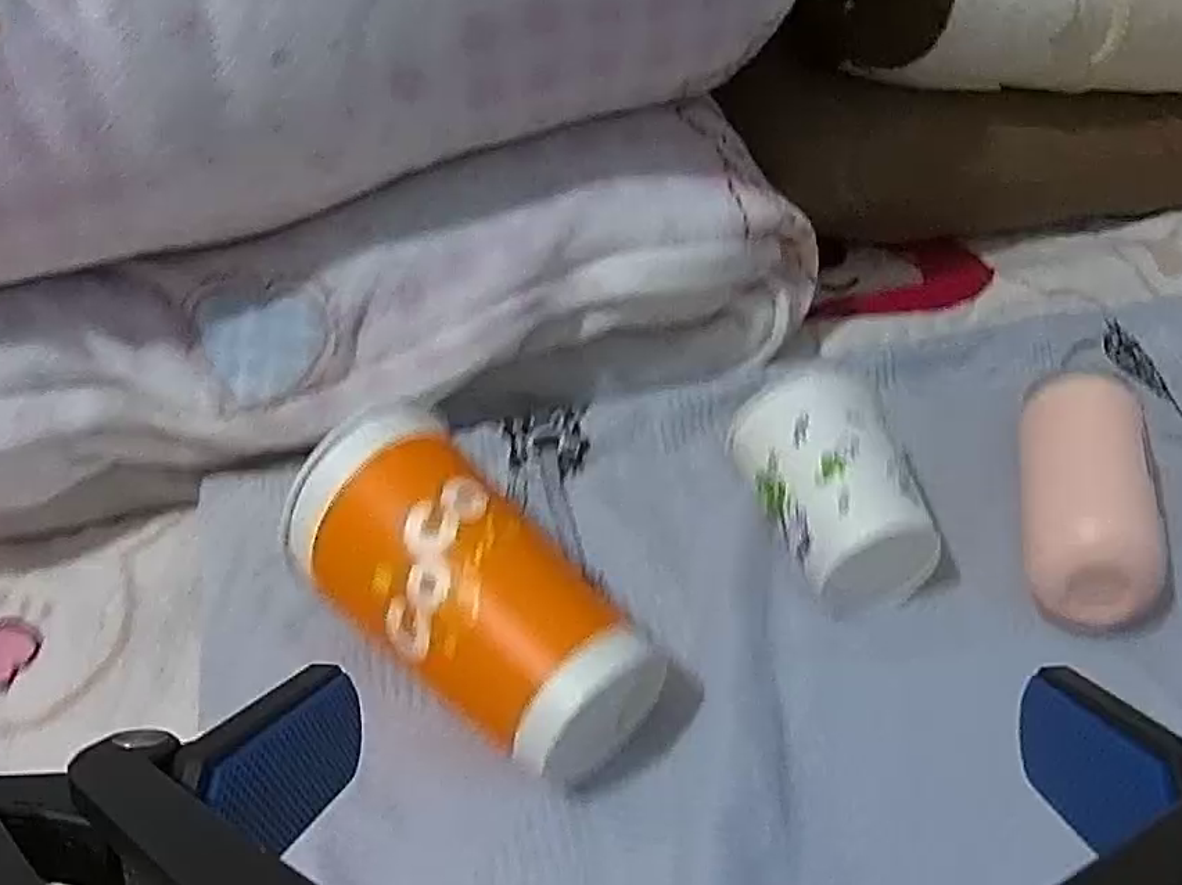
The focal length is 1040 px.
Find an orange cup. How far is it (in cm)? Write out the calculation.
Location: (392, 525)
Endpoints: (321, 444), (612, 752)
Size in pixels = √((612 − 321)² + (752 − 444)²) = 424 px
Actual size ≈ 15.2 cm
Depth = focal length × actual size / size in pixels = 1040 × 15.2 / 424 = 37.3 cm
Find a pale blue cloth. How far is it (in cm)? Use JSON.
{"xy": [823, 788], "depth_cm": 34.7}
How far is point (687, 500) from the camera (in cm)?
45.9
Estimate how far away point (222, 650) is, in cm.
39.0
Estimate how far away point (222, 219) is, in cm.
40.7
